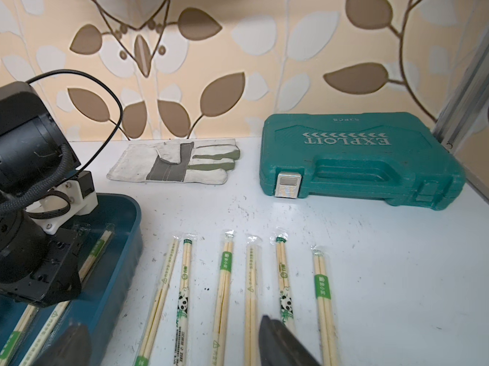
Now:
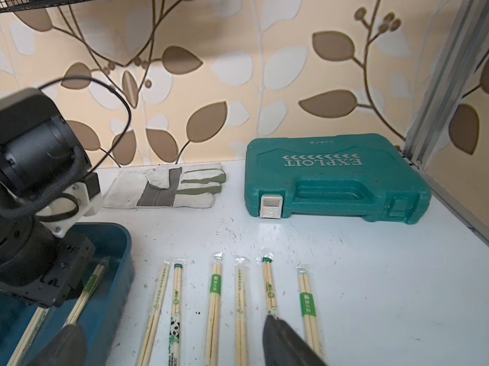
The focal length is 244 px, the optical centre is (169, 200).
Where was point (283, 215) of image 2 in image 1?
[300, 195]
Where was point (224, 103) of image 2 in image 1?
[242, 74]
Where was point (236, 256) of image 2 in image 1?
[248, 235]
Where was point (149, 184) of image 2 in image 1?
[159, 158]
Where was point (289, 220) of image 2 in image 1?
[306, 200]
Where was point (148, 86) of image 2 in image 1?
[161, 53]
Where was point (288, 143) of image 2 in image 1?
[309, 120]
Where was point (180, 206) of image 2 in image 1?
[191, 182]
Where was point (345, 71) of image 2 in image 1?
[378, 42]
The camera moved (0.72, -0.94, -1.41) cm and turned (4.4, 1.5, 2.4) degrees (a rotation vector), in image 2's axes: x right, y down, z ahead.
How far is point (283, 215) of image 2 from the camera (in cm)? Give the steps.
Match in image 1: (300, 195)
Lens distortion: small
Without the rotation = (300, 195) rotated by (-4.4, -1.5, -2.4) degrees = (292, 208)
Parallax in x = 292 - 283 = 9 px, too small to triangulate
Estimated depth ≈ 39.0 cm
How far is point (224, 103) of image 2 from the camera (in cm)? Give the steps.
Match in image 1: (242, 74)
Lens distortion: small, but non-square pixels can throw off triangulation
Estimated depth ≈ 52.9 cm
